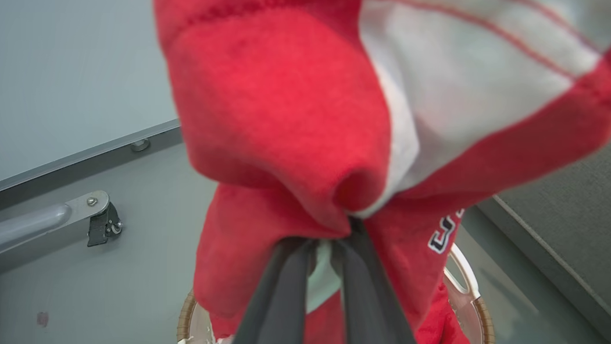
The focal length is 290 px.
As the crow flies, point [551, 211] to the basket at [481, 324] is 17.4 cm.
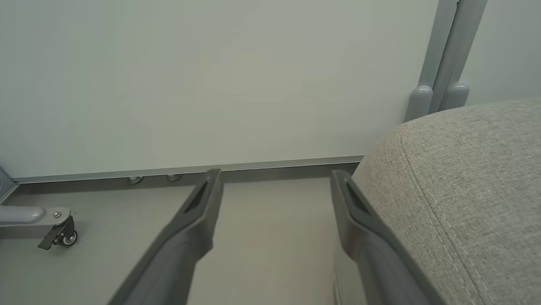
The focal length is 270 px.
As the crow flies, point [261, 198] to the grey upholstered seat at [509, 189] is 49.4 cm.
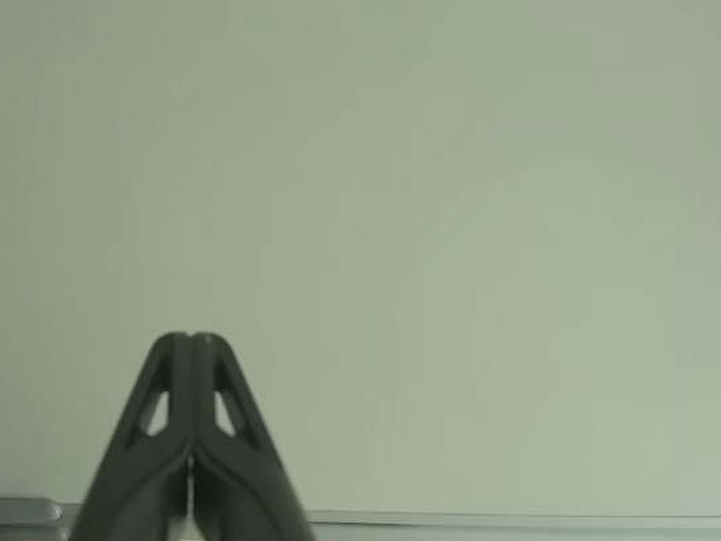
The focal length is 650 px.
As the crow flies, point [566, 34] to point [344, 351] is 34.7 cm.
